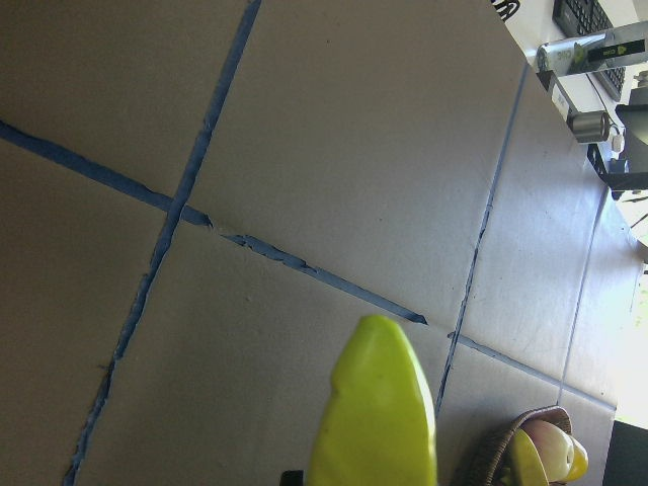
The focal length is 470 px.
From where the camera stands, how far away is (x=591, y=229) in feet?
2.95

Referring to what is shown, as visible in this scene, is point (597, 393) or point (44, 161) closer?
point (44, 161)

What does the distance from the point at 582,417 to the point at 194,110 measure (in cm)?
96.8

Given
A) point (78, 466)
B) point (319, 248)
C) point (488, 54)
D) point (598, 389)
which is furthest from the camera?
point (598, 389)

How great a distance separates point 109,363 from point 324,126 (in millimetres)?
248

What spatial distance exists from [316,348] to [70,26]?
11.71 inches

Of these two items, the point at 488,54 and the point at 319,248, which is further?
the point at 488,54

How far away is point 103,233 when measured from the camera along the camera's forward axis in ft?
0.94

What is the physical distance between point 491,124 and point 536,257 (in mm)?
244

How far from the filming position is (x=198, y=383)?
0.34 metres

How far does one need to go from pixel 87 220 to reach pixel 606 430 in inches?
47.12

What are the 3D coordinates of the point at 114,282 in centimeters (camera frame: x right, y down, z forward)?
(-13.0, 2.3, 29.3)

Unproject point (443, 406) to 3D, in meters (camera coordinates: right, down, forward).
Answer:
(0.145, 0.195, 0.571)

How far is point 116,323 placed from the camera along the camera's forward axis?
296mm

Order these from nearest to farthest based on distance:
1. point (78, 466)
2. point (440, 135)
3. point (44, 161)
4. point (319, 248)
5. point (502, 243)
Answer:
point (44, 161)
point (78, 466)
point (319, 248)
point (440, 135)
point (502, 243)

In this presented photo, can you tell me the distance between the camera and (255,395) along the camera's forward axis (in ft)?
1.23

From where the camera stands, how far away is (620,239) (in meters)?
1.04

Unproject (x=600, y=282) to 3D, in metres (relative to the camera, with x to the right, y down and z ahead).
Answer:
(0.565, 0.076, 0.961)

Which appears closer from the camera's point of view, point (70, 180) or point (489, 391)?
point (70, 180)

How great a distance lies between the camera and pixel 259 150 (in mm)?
361

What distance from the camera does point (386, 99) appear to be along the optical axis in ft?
1.50

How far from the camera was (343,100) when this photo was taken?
419 millimetres

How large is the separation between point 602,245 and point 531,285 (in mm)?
346
